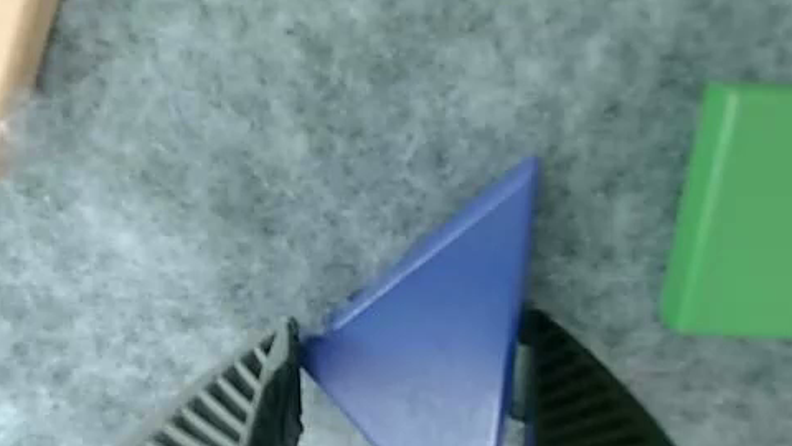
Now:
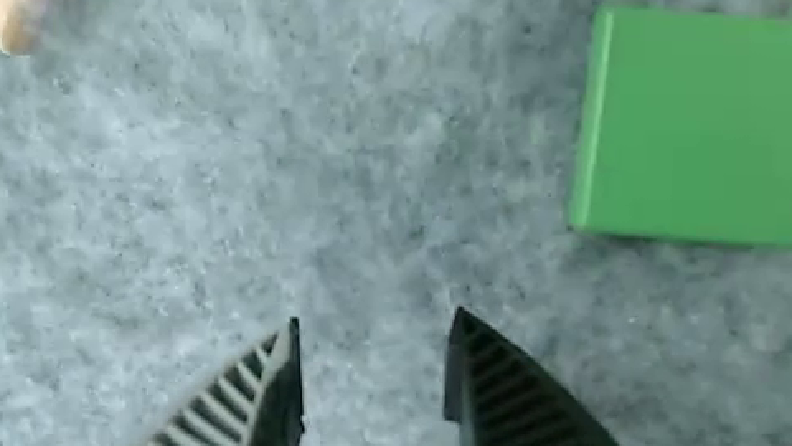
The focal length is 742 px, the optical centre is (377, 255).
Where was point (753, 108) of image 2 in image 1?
out of view
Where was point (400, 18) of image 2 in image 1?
[460, 101]
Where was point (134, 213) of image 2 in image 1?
[162, 333]
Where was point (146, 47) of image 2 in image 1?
[154, 152]
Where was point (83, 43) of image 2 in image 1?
[75, 153]
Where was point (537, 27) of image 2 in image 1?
[624, 103]
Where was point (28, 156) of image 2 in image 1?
[27, 280]
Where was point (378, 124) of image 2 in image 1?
[438, 220]
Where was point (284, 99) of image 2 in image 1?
[327, 201]
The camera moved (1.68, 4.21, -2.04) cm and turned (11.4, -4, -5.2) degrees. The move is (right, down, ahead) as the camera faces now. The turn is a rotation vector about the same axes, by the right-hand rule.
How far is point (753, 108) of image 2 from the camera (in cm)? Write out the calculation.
In image 1: out of view, so can't triangulate
Depth ≈ 11.7 cm
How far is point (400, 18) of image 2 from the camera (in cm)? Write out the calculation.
In image 1: (460, 101)
Lens distortion: small
Without the rotation = (460, 101) rotated by (-11.4, 4, 5.2) degrees = (518, 260)
Parallax in y = 260 − 18 = 242 px
Pixels from centre = 260 − 255 = 5 px
Depth = (focal length × move down − pixels from centre × move ahead) ÷ parallax = (742 × 4.21 − 5 × (-2.04)) ÷ 242 = (3123.82 − (-10.2)) ÷ 242 = 3134.02 ÷ 242 = 13.0 cm
